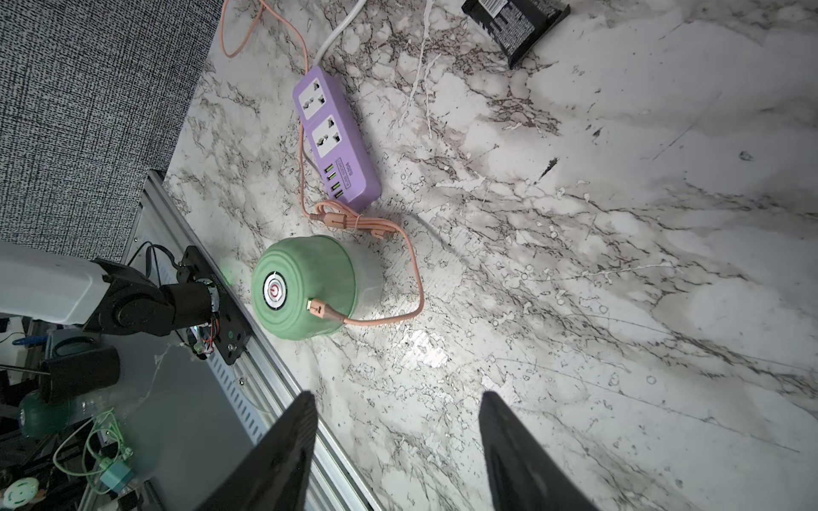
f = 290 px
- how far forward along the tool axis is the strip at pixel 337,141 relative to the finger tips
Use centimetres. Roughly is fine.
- 27 centimetres
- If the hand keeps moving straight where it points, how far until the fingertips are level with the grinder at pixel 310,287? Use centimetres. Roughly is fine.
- 12 centimetres
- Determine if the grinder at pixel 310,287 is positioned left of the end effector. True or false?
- true
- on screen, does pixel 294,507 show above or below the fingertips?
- below
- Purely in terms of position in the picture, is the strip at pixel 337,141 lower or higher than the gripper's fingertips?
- higher
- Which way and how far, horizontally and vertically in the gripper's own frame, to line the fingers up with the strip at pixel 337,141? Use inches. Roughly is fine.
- left: 3 inches, up: 2 inches
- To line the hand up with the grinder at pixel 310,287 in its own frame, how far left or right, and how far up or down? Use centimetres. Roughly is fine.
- left: 7 centimetres, down: 4 centimetres
